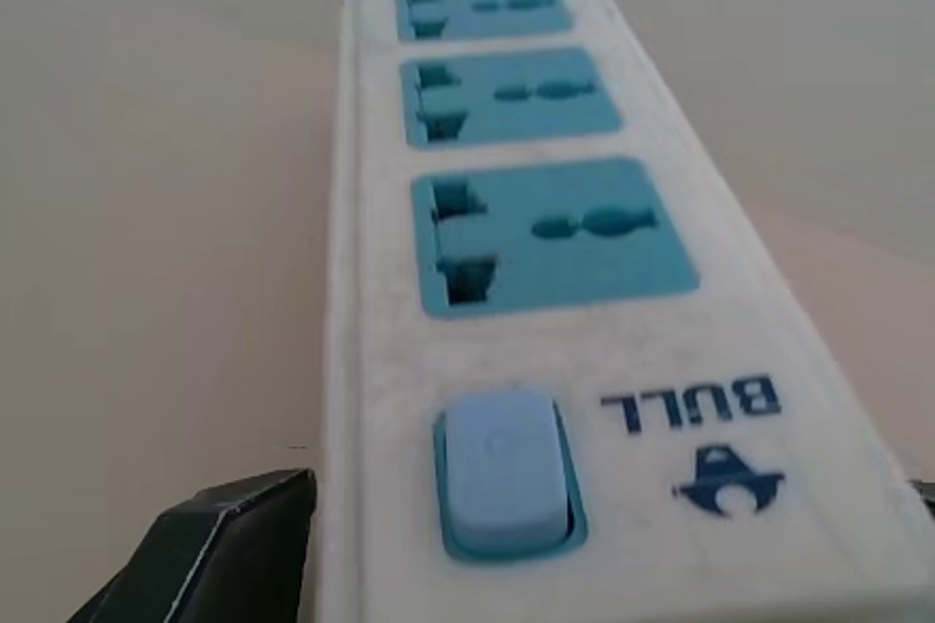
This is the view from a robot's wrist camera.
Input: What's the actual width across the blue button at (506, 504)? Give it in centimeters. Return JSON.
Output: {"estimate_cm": 1.0}
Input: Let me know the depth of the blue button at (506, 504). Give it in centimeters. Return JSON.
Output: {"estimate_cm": 6.8}
